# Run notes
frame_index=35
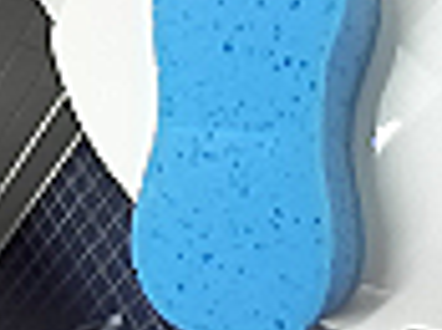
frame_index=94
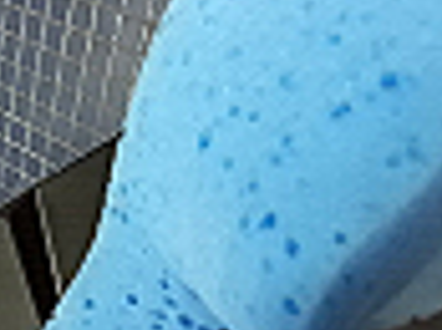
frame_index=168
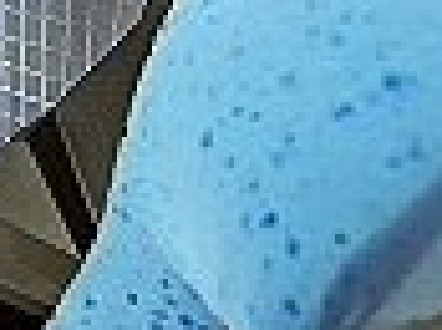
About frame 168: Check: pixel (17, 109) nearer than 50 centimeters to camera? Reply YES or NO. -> NO
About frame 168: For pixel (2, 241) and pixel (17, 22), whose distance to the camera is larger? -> pixel (17, 22)
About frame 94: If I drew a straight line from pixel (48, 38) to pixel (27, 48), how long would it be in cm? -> about 5.6 centimeters
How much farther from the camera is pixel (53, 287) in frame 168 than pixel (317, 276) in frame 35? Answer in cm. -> 4.7 centimeters
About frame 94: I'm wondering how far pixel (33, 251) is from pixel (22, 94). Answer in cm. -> about 41.1 centimeters
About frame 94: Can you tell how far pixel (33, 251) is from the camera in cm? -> about 51.1 centimeters
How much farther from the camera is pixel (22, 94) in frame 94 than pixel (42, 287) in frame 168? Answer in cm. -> 56.2 centimeters
